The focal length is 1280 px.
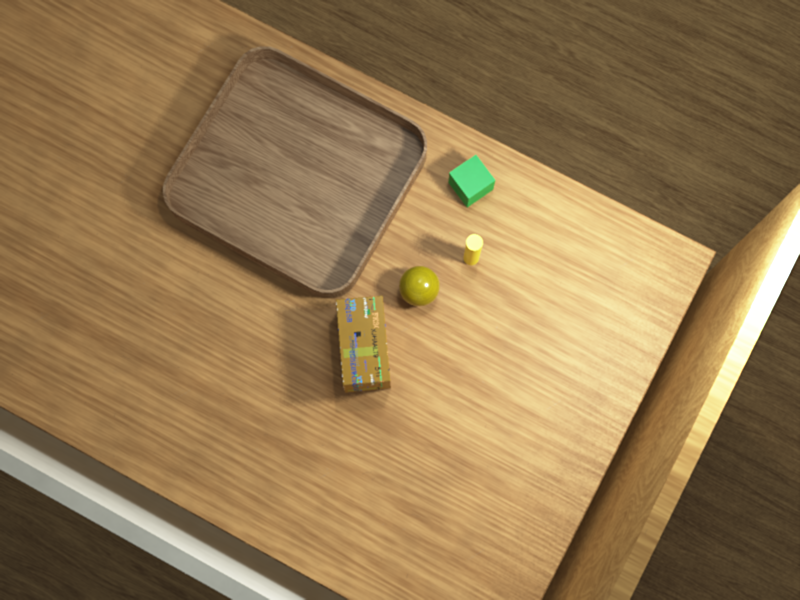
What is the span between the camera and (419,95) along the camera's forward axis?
8.566 ft

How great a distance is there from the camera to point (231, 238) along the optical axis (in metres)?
1.82

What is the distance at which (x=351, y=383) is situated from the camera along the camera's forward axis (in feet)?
5.62

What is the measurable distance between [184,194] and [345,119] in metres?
0.26

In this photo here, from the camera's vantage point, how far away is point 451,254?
1823 millimetres

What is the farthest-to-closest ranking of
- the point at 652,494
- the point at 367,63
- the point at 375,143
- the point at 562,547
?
the point at 367,63 → the point at 375,143 → the point at 562,547 → the point at 652,494

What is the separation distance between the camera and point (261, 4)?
2653 millimetres

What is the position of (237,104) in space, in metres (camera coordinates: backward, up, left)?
(-1.867, 0.286, 0.238)

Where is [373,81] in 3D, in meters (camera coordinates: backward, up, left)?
(-1.877, 0.322, 0.039)

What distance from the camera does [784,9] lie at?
104.26 inches

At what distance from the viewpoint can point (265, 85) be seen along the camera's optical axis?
187.3 cm

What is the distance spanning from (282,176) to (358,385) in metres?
0.34

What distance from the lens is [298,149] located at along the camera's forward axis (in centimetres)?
185.3

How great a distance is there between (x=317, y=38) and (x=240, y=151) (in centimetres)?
85.2

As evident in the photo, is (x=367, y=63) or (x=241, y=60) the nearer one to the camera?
(x=241, y=60)

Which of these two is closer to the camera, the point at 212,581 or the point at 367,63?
the point at 212,581

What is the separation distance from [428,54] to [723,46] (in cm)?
60.9
